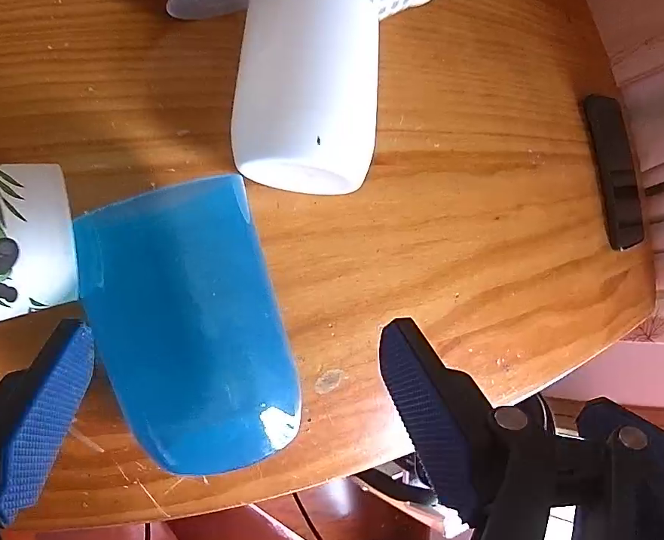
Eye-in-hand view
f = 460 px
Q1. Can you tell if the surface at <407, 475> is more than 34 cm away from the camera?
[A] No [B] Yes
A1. B

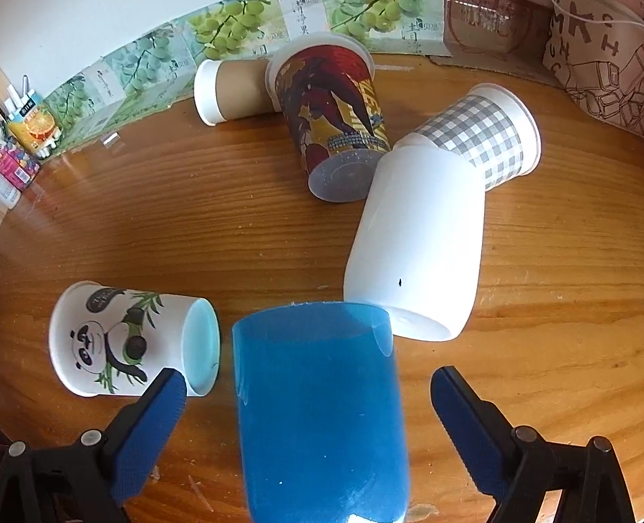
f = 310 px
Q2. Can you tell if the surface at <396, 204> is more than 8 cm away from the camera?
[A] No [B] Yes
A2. B

